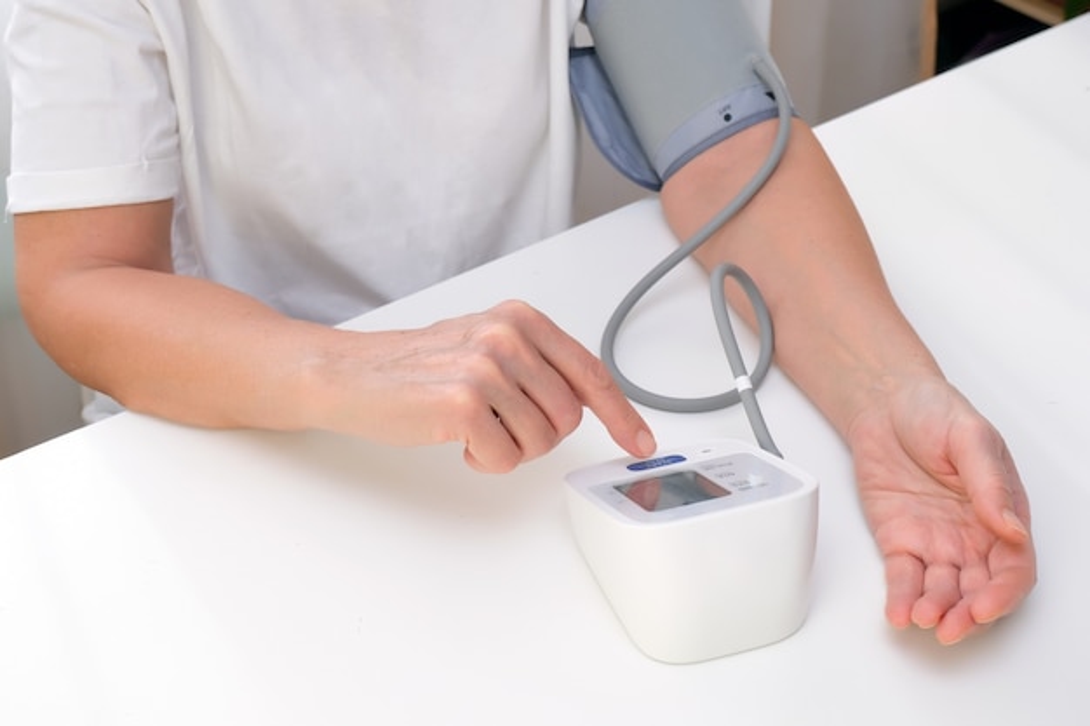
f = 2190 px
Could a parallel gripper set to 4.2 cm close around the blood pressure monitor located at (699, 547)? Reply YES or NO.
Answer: NO
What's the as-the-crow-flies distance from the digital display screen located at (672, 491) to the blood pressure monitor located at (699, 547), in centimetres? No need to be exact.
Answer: 5 cm
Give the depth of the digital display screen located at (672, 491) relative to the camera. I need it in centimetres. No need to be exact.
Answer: 99 cm
